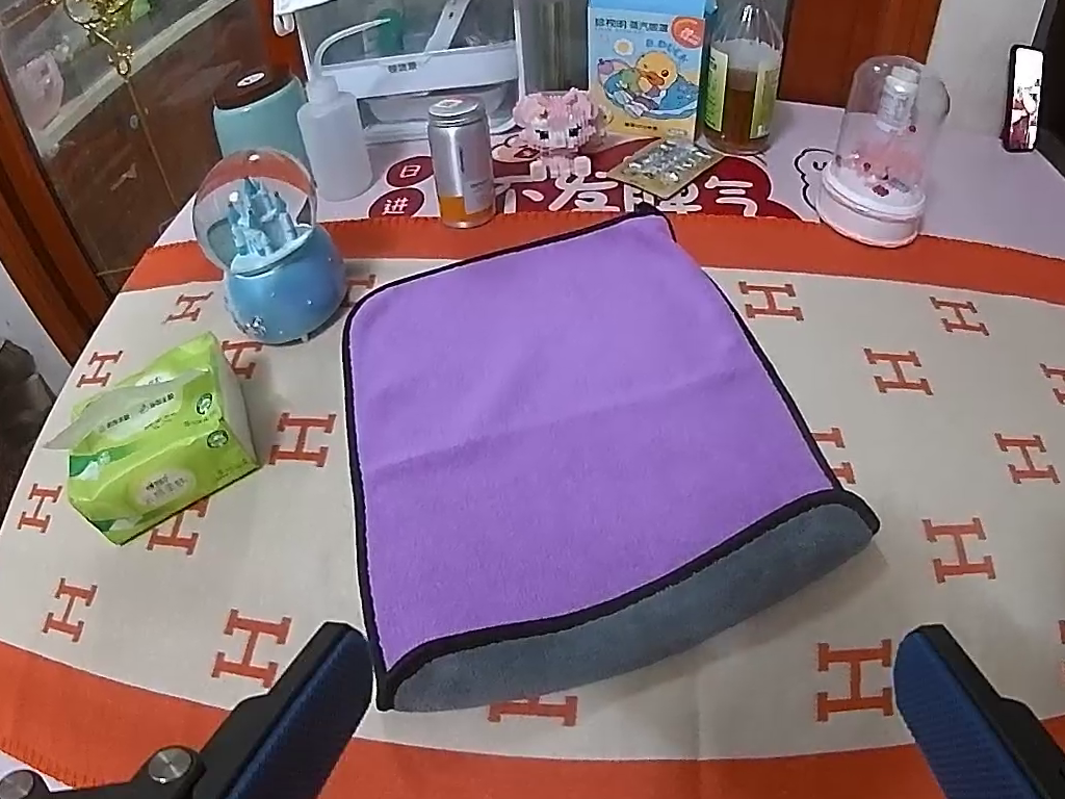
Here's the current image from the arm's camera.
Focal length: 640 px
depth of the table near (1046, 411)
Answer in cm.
Maybe 43.9 cm.
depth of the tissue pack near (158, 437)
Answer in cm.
Maybe 32.9 cm.
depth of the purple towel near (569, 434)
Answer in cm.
Maybe 40.7 cm.
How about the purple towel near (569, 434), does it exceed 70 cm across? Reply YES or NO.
NO
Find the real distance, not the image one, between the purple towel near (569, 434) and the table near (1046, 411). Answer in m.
Close to 0.379 m.
